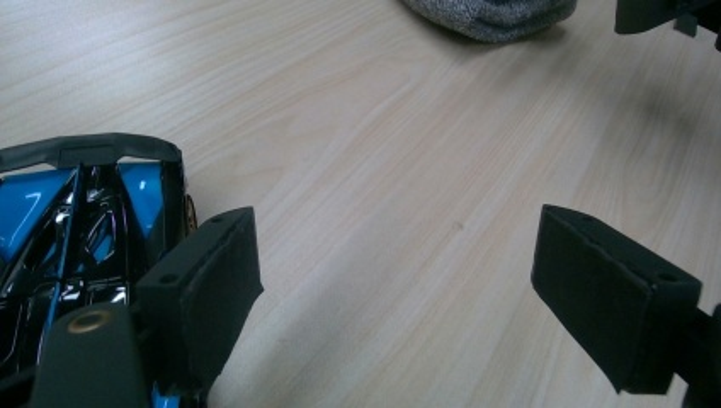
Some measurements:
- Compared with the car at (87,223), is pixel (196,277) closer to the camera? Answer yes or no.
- yes
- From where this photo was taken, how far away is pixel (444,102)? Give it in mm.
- 240 mm
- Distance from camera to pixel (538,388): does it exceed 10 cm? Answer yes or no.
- yes
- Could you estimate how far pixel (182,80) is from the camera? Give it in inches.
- 8.3 in
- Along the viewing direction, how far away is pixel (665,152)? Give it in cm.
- 25.3 cm
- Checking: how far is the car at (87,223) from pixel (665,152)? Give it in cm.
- 33.3 cm
